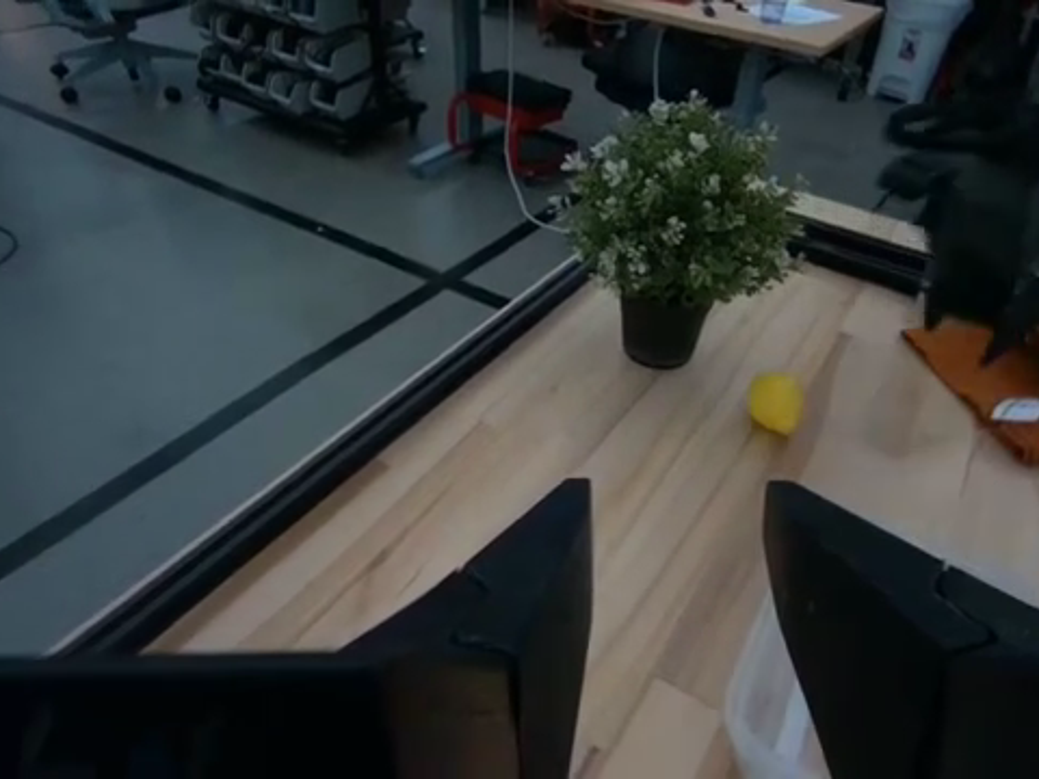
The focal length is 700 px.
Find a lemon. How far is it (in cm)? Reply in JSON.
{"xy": [778, 403], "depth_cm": 55.8}
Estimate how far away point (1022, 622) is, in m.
0.063
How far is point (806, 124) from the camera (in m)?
3.961
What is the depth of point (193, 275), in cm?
226.9
